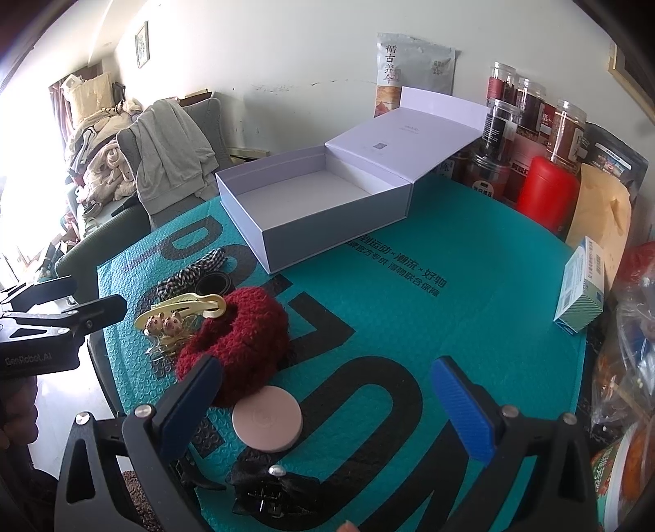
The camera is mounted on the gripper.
The camera is separated from the spot at x=217, y=337 by 0.166 m.
From where the picture was taken, the spot at x=378, y=370 is about 0.187 m away.
Comparing how far the spot at x=358, y=427 and the spot at x=423, y=103 are from the camera, the farther is the spot at x=423, y=103.
From the viewpoint, the spot at x=448, y=239 is farther than the spot at x=400, y=299 by approximately 0.064 m.
The range from the camera to the spot at x=334, y=493 is 0.120 m.
The Euclidean distance from the spot at x=217, y=337 to the spot at x=448, y=239 measures 0.291 m.
The straight-line distance between the spot at x=334, y=493 and the spot at x=423, y=103 is 0.616 m.
